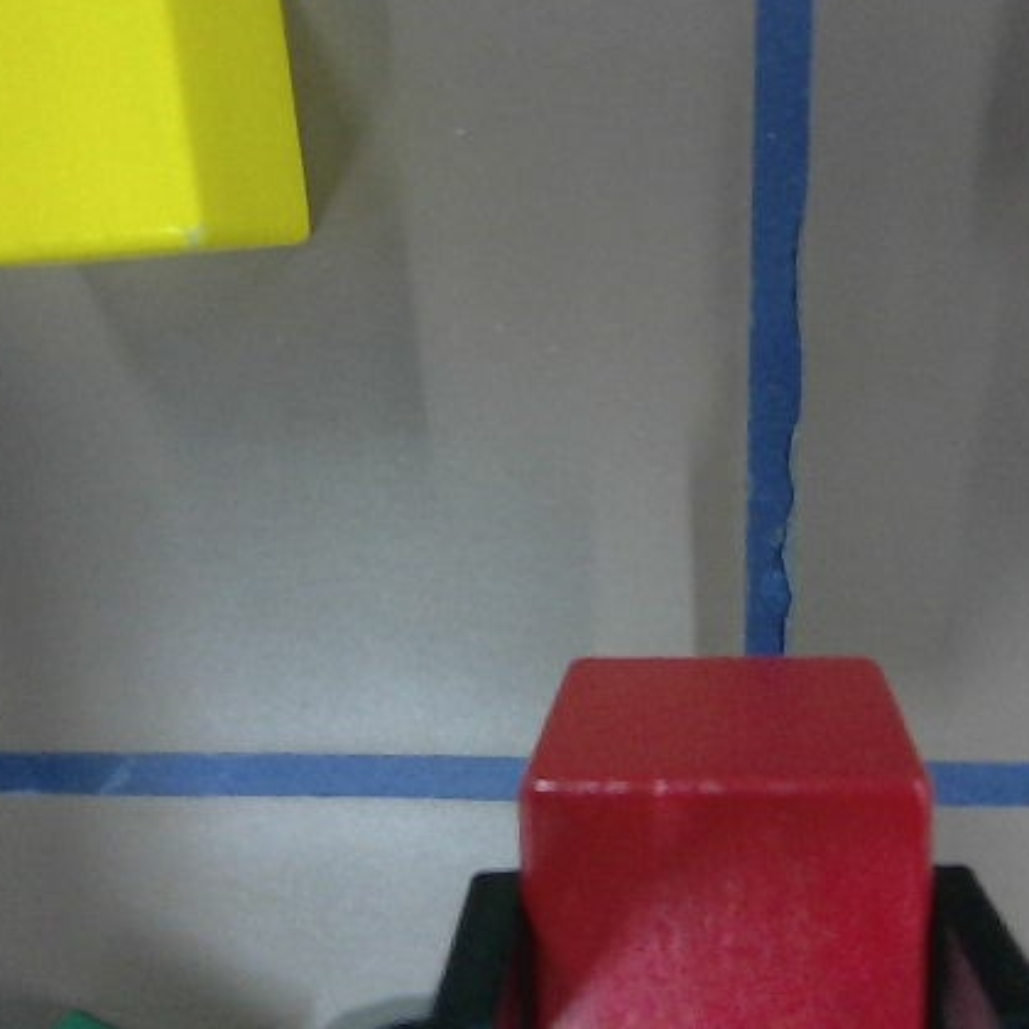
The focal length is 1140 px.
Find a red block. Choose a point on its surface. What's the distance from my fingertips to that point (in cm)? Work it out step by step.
Where the fingertips would meet: pixel (718, 929), depth: about 16.0 cm
Red block: pixel (723, 812), depth: about 13.8 cm
Forward = object depth - fingertip depth = 13.8 - 16.0 = -2.2 cm
Right of the fingertips: about -0.1 cm
Down from the fingertips: about -2.2 cm
Straight-line distance = sqrt(forward^2 + right^2 + down^2) = sqrt((-2.2)^2 + (-0.1)^2 + (-2.2)^2) = 3.1 cm
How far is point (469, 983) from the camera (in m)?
0.125
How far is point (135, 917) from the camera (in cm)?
25.4
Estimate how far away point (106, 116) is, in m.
0.163
